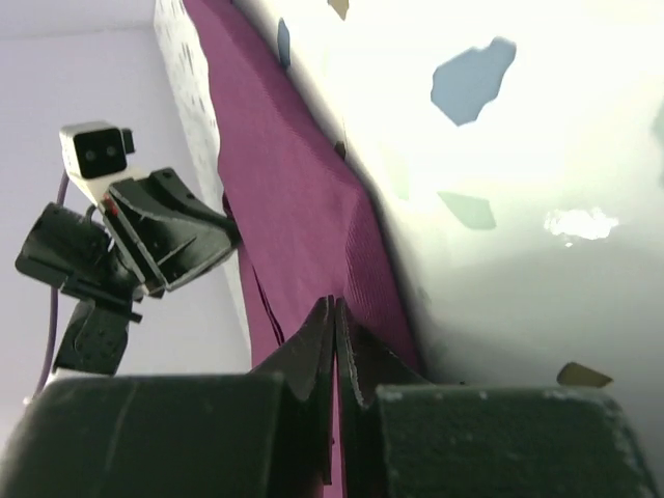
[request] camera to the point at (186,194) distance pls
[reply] Around 35.8 centimeters.
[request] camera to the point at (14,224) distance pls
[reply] Around 59.2 centimeters.
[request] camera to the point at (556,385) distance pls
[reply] Around 3.3 centimeters.
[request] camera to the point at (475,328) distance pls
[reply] Around 8.4 centimeters.
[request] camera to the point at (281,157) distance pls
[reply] Around 14.7 centimeters.
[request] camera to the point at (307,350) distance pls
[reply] Around 9.3 centimeters.
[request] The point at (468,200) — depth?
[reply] Around 7.4 centimeters.
